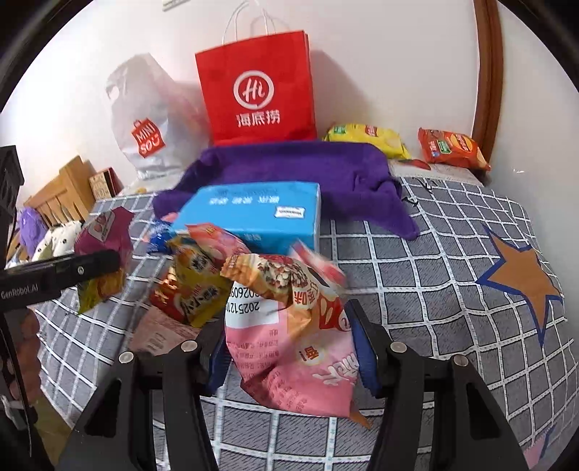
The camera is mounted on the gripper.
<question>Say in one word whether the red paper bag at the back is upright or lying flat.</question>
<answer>Upright</answer>
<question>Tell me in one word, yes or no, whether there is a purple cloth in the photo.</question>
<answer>Yes</answer>
<question>How far away from the viewer does the spot at (x=228, y=119) sit, in mm?</question>
<answer>I'd estimate 409 millimeters.</answer>
<question>whats closer to the camera the spot at (x=187, y=175) or the pink snack bag at (x=293, y=347)</question>
<answer>The pink snack bag at (x=293, y=347), it seems.</answer>
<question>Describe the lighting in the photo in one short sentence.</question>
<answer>The scene is brightly and clearly lit.</answer>
<question>Give me the direct distance from the pink snack bag at (x=293, y=347) to the spot at (x=283, y=165). Use mm.</question>
<answer>Estimated: 379 millimeters.</answer>
